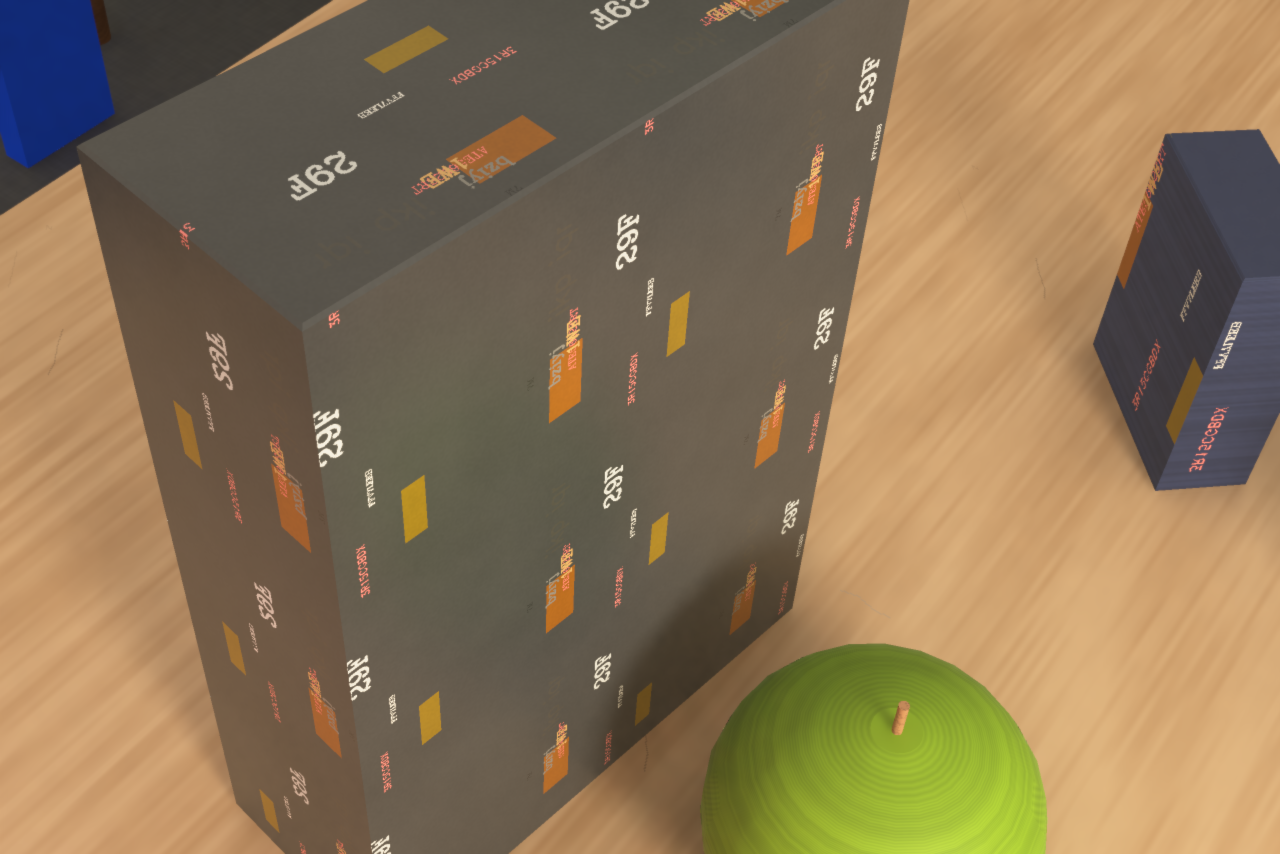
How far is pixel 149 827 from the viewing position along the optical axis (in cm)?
45.1

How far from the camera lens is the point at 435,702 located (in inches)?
14.59

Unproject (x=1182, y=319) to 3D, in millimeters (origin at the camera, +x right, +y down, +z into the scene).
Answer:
(160, -32, 516)

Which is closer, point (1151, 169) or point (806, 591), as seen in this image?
point (806, 591)

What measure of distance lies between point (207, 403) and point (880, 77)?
0.152 metres

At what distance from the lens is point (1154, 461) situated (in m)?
0.542

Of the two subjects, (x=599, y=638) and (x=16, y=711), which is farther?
(x=16, y=711)

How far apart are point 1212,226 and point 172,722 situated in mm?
320

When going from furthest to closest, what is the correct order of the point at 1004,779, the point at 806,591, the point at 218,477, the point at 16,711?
the point at 806,591, the point at 16,711, the point at 1004,779, the point at 218,477

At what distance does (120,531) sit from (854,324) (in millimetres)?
246

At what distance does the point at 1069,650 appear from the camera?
1.647 ft

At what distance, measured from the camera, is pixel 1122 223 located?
0.629 metres

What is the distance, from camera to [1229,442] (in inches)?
20.86

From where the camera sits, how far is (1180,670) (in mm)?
499

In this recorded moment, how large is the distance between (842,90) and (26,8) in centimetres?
155.2

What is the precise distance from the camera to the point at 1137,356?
550mm

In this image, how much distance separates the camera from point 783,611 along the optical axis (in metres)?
0.502

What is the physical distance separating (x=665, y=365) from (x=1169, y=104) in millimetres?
391

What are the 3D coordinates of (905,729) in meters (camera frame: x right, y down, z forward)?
(0.060, 0.068, 0.392)

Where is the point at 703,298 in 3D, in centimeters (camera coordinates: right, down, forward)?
(1.3, -2.6, 35.8)

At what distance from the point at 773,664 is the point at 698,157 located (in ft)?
0.681

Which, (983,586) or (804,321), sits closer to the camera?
(804,321)

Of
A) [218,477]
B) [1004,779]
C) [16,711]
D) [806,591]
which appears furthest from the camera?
[806,591]
